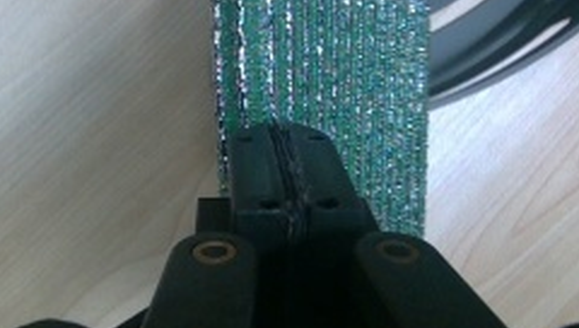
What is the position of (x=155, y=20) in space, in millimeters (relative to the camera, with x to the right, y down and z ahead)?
(-60, -64, 227)

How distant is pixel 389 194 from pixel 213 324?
0.13m

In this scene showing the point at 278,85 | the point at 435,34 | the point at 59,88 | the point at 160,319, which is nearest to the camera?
the point at 160,319

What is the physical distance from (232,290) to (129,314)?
0.19m

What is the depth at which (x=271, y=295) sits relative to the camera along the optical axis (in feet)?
0.28

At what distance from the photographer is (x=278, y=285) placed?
0.280ft

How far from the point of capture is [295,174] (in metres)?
0.10

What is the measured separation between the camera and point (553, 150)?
270 millimetres

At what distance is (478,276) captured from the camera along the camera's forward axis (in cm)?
26.8

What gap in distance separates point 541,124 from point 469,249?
0.07m

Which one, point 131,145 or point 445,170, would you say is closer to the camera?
point 131,145

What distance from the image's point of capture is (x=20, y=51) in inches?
8.53

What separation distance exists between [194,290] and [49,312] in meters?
0.20

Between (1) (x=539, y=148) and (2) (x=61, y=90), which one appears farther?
(1) (x=539, y=148)

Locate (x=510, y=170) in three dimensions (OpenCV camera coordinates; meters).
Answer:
(0.105, 0.003, 0.266)

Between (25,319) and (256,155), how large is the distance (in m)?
0.18

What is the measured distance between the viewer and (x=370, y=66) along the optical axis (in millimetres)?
172

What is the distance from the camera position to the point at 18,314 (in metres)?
0.23

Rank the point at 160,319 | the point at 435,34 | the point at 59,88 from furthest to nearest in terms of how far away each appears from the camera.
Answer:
the point at 435,34 → the point at 59,88 → the point at 160,319

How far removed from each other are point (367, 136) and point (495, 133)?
116mm

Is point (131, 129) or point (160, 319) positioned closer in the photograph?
point (160, 319)

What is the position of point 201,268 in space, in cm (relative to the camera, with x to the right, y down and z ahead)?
(-1.2, 1.4, 7.1)

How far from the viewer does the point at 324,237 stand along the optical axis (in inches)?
3.30
